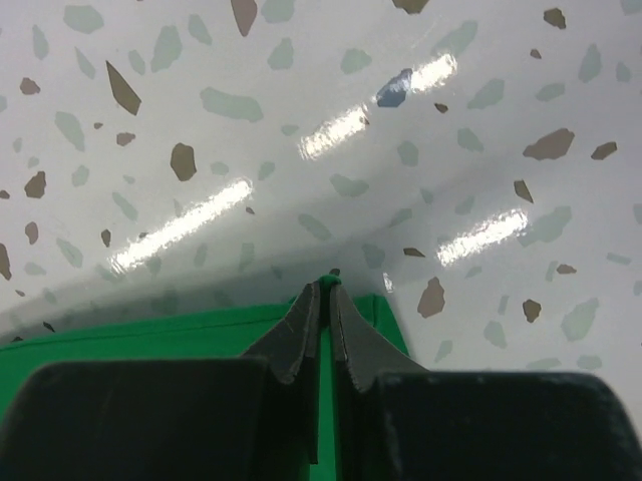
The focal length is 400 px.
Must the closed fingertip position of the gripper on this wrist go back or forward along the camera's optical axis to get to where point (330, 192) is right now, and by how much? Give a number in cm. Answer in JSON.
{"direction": "forward", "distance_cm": 4.5}

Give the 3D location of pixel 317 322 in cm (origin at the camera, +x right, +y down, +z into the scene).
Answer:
(-0.3, 2.0, 10.7)

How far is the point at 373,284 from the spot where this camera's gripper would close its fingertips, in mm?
61

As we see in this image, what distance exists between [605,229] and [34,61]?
28.9cm

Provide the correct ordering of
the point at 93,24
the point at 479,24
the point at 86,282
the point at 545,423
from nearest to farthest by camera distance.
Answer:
the point at 545,423 < the point at 479,24 < the point at 93,24 < the point at 86,282

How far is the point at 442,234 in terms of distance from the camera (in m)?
0.192

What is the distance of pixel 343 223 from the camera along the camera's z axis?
19.8 cm

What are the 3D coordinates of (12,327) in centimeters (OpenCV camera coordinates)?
(-20.4, 5.2, 25.1)

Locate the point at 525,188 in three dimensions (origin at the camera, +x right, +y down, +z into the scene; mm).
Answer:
(90, -27, 180)

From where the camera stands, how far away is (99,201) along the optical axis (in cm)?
21.4

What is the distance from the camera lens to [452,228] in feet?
0.624

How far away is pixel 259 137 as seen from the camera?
0.191m

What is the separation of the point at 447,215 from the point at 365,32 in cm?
9.0

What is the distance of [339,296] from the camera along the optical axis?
128 millimetres

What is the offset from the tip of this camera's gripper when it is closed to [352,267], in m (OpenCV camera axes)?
(0.014, -0.007, 0.055)

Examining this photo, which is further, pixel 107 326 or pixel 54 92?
pixel 107 326

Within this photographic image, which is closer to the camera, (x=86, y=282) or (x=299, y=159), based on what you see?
(x=299, y=159)

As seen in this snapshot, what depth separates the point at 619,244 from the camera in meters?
0.181

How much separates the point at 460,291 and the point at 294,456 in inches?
6.09

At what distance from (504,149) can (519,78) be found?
1.18 inches

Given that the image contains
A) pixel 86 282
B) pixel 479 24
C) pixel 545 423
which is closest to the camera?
pixel 545 423

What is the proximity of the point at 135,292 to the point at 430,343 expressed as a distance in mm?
170

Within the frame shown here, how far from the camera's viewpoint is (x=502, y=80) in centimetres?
16.8

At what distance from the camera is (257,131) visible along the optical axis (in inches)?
7.50

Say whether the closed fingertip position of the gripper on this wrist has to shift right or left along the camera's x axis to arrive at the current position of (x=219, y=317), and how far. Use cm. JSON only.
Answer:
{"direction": "left", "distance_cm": 5.9}

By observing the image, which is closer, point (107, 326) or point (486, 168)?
point (486, 168)

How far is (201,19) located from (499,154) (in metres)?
0.149
